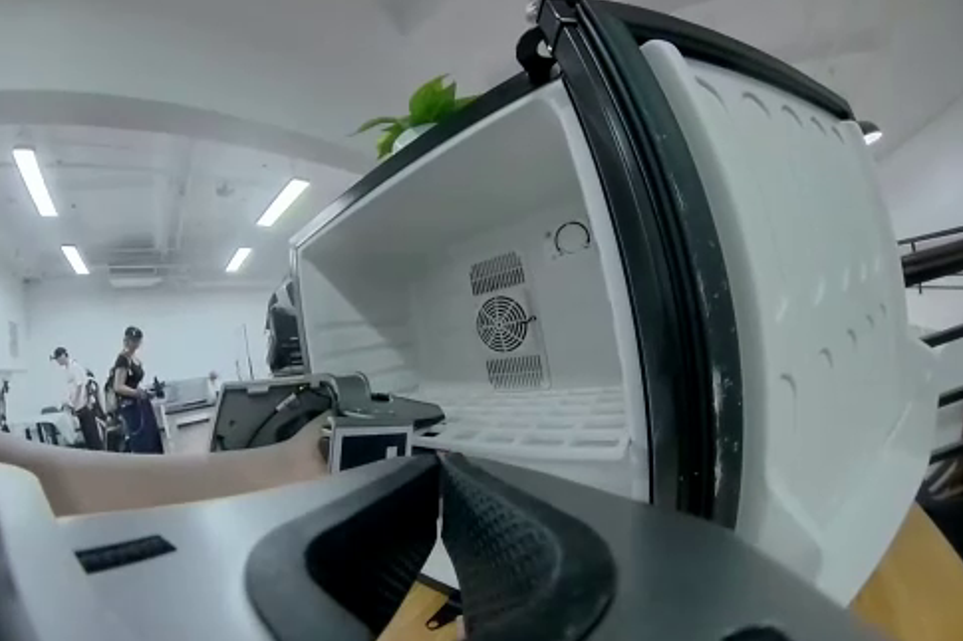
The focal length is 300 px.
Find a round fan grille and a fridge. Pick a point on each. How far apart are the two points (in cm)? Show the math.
Round fan grille: at (501, 322), depth ≈ 42.5 cm
Fridge: at (636, 274), depth ≈ 12.4 cm
Gap in the image plane ≈ 4.0 cm
Depth gap = 42.5 − 12.4 = 30.1 cm
Distance = √(gap in the image plane² + depth gap²) = √(4.0² + 30.1²) = 30.4 cm
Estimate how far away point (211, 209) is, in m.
3.268
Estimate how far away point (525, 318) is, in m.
0.402
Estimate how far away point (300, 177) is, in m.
2.832
